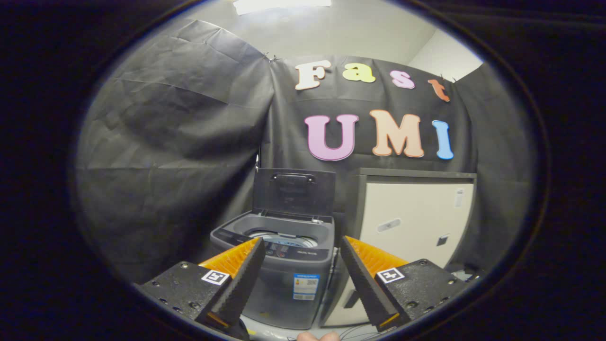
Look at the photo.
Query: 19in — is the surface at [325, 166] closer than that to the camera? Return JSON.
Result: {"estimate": false}
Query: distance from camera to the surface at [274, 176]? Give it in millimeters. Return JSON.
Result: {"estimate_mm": 618}
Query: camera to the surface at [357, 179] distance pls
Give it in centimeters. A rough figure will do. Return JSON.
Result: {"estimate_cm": 30}
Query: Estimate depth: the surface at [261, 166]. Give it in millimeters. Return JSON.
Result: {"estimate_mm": 840}
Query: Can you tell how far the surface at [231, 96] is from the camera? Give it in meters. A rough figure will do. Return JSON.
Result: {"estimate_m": 0.61}
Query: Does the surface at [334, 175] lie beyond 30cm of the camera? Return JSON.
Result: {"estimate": true}
